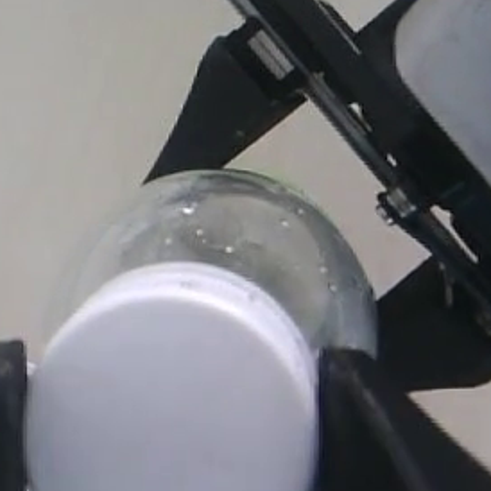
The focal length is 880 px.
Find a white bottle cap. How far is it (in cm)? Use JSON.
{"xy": [171, 413], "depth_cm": 10.5}
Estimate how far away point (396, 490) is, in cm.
8.3
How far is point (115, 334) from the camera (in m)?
0.106
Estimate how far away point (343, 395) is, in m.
0.105
